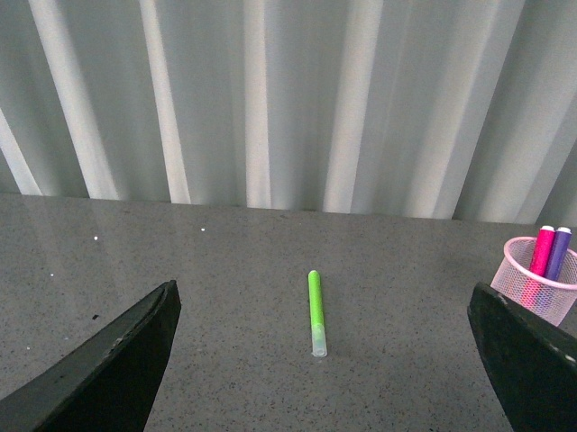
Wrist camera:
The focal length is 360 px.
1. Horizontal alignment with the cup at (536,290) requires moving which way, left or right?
right
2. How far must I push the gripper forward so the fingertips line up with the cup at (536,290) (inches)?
8.7 in
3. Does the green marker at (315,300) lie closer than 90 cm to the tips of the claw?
yes
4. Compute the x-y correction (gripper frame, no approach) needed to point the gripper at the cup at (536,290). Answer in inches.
right by 10.3 in / down by 7.5 in
